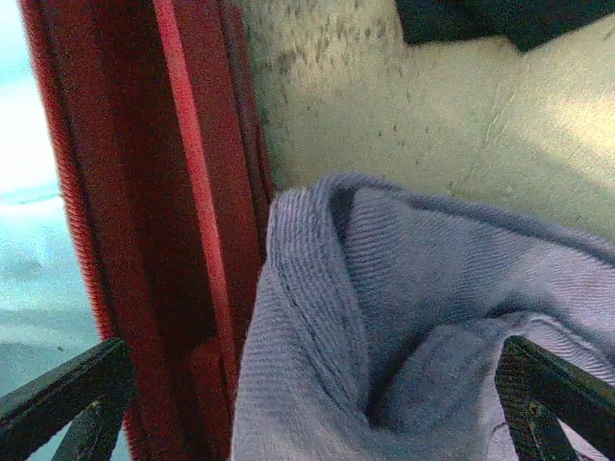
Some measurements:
tip-to-black garment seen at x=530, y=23 offset	84 millimeters right / 77 millimeters up / 96 millimeters forward.
